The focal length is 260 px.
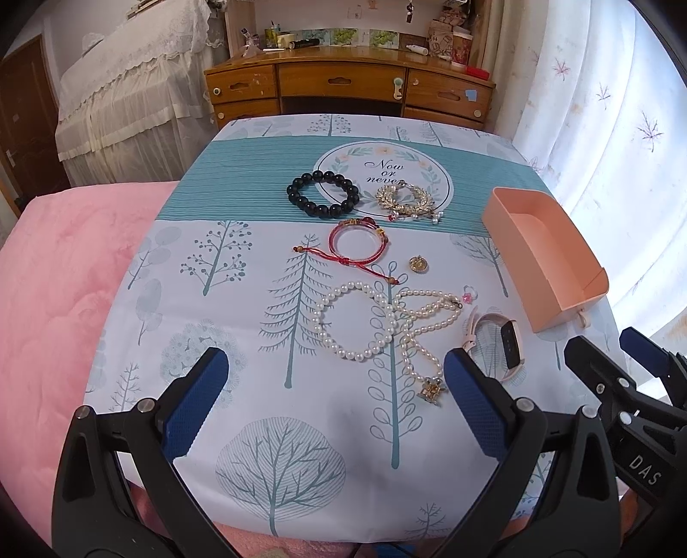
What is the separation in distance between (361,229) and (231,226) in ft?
0.520

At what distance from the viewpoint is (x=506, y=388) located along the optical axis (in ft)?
0.611

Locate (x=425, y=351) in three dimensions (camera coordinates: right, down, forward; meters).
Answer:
(0.077, 0.070, 0.211)

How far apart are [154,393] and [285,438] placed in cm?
13.4

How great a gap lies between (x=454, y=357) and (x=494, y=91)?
110.0 cm

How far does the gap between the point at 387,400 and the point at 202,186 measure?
0.384 metres

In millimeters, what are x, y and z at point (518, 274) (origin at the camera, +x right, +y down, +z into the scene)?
(202, 5, 244)

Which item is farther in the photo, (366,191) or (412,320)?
(366,191)

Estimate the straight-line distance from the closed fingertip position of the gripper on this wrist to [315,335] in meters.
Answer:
0.098

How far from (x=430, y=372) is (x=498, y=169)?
1.306 ft

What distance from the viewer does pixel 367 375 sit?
0.204 meters

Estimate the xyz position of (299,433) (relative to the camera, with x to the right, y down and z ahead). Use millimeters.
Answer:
(-29, 127, 175)

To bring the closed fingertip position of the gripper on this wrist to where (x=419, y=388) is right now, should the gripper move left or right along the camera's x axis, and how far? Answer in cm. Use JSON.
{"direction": "right", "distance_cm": 6.9}

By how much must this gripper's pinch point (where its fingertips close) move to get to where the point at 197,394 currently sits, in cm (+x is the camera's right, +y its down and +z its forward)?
(-5.0, 1.0, -5.3)

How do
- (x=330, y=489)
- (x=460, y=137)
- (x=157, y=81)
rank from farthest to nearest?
(x=157, y=81) > (x=460, y=137) > (x=330, y=489)

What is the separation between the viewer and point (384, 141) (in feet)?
1.412

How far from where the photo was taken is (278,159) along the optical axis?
394 millimetres

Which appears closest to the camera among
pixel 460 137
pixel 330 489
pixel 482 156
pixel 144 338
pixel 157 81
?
pixel 330 489

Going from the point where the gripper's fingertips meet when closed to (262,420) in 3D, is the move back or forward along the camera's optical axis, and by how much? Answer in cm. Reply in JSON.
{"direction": "forward", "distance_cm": 5.0}

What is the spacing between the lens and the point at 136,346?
0.693 ft

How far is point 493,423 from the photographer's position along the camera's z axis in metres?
0.063

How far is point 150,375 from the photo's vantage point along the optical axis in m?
0.195

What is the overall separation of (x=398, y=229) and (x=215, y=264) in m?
0.212

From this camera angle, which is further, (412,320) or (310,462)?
(412,320)

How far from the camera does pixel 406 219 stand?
308 millimetres

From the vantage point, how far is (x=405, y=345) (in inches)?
8.51

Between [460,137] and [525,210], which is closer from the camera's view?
[525,210]
